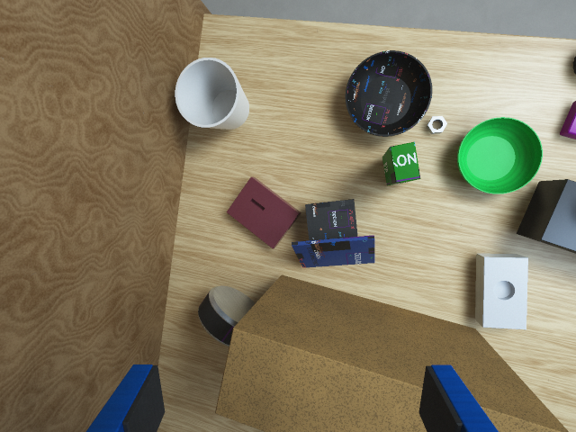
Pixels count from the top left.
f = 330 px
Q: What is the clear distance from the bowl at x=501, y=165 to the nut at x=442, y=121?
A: 2.5 centimetres
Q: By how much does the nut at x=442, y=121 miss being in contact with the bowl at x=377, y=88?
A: 1.6 centimetres
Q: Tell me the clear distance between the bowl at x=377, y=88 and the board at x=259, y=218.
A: 13.1 centimetres
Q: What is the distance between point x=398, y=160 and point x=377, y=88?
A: 13.7 centimetres
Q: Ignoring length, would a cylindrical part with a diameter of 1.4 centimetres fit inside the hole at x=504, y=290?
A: Yes
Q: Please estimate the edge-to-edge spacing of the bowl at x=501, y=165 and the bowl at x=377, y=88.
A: 5.2 centimetres
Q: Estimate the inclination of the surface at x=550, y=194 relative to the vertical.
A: 0°
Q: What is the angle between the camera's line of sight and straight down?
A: 12°
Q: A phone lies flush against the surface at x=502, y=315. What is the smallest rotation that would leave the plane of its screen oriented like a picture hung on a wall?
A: 90°
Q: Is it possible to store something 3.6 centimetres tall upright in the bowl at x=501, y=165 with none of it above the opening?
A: No
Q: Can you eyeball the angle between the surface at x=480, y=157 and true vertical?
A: 90°
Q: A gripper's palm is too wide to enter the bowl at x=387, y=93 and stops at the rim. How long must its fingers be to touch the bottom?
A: 2.8 centimetres
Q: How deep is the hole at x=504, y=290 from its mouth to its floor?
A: 0.8 centimetres
